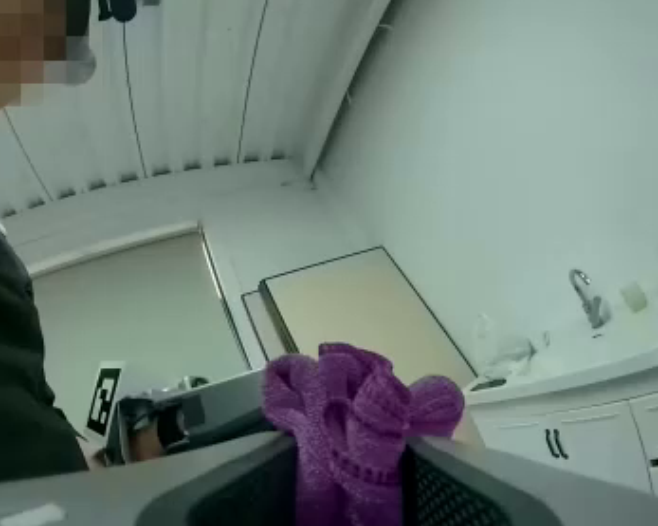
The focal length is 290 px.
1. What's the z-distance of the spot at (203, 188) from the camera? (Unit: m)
2.217
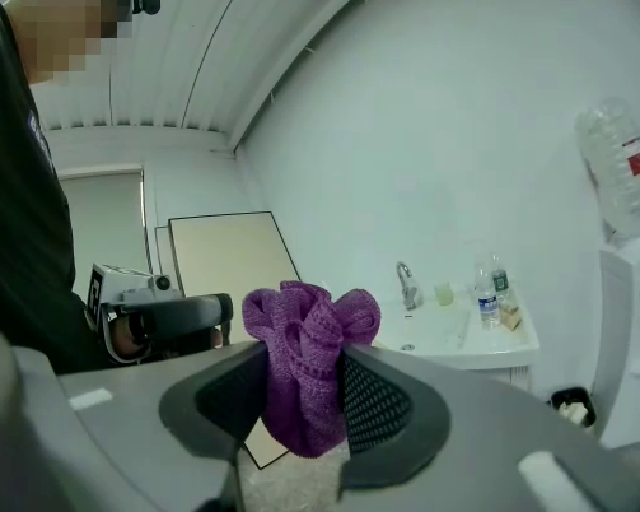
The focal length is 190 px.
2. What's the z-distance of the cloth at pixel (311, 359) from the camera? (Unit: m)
0.090
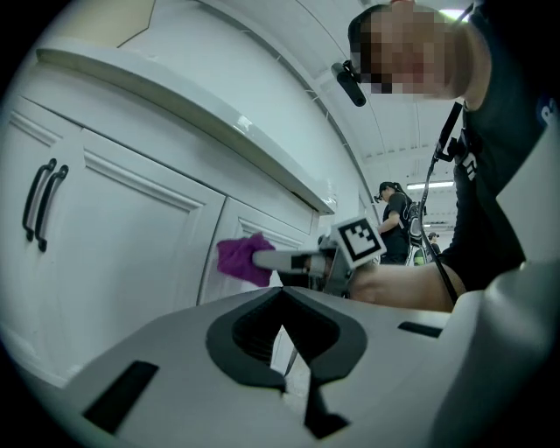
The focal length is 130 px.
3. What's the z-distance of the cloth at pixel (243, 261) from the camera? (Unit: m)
0.183
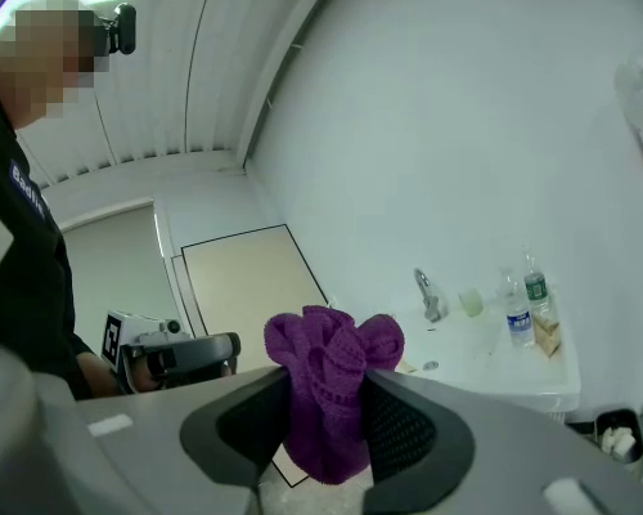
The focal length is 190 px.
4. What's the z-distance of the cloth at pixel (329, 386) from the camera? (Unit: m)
0.084
